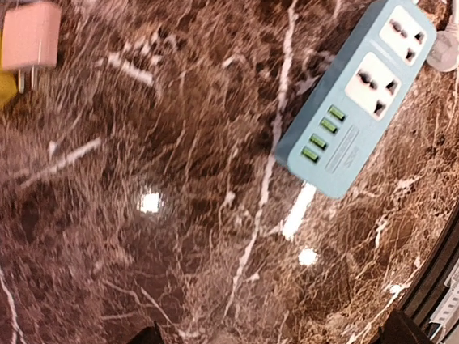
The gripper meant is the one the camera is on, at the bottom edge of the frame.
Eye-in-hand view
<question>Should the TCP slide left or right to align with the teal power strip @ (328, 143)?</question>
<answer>right</answer>
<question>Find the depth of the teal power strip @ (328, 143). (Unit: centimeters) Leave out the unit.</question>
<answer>16.6</answer>
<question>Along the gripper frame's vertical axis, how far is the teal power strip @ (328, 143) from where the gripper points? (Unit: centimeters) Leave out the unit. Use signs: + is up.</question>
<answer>4.9</answer>
